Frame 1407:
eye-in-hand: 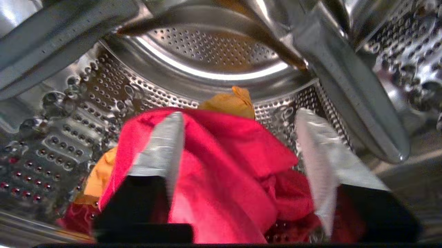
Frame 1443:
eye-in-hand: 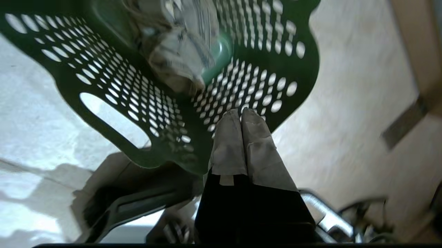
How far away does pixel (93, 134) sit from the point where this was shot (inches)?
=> 22.8 inches.
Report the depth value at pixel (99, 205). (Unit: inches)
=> 23.6 inches.
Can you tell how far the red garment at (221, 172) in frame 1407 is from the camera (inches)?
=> 8.6 inches.
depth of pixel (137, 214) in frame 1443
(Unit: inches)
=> 18.6 inches.
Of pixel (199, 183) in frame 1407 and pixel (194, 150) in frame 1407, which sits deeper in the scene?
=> Pixel (194, 150) in frame 1407.
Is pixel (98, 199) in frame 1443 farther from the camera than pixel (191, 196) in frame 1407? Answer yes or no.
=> Yes.
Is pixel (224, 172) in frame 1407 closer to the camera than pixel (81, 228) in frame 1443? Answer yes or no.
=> Yes.
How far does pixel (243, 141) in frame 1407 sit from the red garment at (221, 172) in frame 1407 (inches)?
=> 1.8 inches.
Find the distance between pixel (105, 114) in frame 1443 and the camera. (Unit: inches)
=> 22.5 inches.
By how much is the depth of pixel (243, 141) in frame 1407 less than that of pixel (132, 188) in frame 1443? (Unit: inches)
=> 16.6 inches.
